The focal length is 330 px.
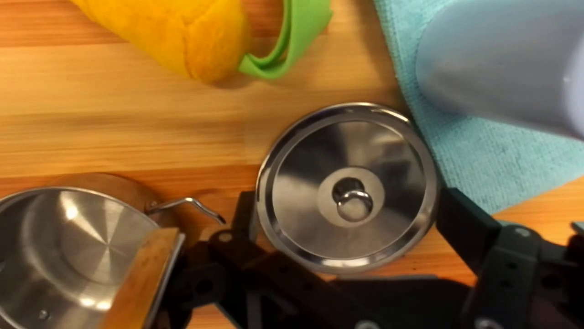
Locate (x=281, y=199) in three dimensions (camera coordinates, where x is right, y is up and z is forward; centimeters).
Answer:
(-0.5, -1.7, 17.1)

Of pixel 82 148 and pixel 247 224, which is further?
pixel 82 148

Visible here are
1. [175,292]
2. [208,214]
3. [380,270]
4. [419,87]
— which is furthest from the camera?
[380,270]

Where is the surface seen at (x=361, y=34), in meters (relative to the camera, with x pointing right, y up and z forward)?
(0.030, 0.058, 0.149)

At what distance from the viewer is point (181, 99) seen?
15.6 cm

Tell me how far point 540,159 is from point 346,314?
0.146 m

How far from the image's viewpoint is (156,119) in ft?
0.524

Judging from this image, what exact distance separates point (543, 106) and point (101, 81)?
0.166 metres

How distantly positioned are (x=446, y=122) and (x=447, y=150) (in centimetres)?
1.4

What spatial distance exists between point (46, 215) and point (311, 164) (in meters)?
0.138

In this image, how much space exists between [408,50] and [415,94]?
0.020m

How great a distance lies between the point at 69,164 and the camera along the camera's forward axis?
166 millimetres

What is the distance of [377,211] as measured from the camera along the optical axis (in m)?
0.171

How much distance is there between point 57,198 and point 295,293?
0.148 m

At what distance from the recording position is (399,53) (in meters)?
0.144

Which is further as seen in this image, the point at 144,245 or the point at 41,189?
the point at 41,189

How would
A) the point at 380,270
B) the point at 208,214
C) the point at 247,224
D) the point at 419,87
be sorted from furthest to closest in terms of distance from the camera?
the point at 380,270 > the point at 208,214 > the point at 419,87 > the point at 247,224

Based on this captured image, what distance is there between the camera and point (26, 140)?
0.161 m

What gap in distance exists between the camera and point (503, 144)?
0.161m

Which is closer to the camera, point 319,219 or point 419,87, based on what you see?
point 419,87

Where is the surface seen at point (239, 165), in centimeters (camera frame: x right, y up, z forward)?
(-2.7, 0.0, 17.0)

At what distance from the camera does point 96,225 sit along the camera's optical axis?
176mm

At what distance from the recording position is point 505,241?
0.111 metres
